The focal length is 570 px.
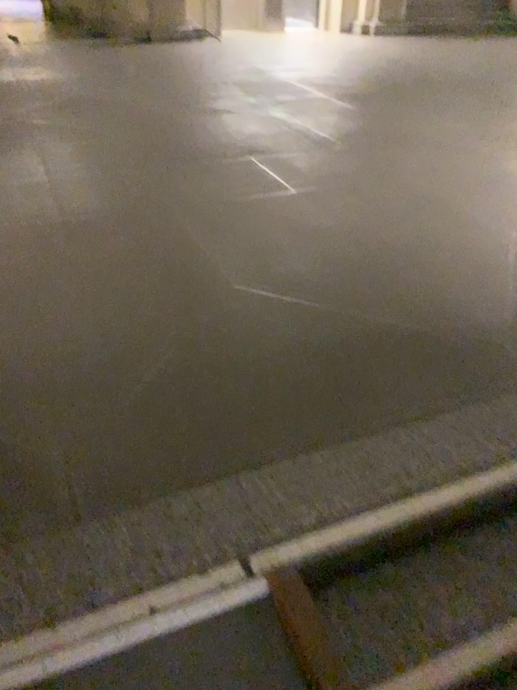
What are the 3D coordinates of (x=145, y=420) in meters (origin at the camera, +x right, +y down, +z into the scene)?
(-0.35, 0.26, 1.78)

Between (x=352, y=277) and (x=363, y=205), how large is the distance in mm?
956

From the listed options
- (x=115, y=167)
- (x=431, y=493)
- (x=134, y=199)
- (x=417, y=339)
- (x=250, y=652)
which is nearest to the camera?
(x=250, y=652)

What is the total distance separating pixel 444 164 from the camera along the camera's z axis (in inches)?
162

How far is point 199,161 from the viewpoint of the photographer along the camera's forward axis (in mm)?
4027

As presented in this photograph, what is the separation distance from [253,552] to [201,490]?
0.24 metres

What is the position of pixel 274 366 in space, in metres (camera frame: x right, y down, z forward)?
(0.06, 0.10, 2.03)

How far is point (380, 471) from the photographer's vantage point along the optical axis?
1617mm

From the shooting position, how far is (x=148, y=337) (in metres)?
2.17

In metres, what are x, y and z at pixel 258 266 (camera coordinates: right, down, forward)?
(0.01, -0.33, 2.66)

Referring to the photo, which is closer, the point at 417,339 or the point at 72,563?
the point at 72,563

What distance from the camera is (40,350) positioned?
81.5 inches

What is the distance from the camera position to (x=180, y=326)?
2236 mm

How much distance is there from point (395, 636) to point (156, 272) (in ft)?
5.86

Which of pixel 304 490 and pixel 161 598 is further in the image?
pixel 304 490

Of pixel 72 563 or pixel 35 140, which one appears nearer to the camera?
pixel 72 563

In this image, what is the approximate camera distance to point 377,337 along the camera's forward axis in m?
2.20

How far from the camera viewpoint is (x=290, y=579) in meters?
1.25

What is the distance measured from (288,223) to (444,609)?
2.14 metres

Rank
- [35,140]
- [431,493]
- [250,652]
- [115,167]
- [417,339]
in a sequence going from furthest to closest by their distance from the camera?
[35,140] → [115,167] → [417,339] → [431,493] → [250,652]

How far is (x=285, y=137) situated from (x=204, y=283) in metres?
2.60

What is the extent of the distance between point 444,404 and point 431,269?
1002mm

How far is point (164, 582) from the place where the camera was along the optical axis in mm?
1309
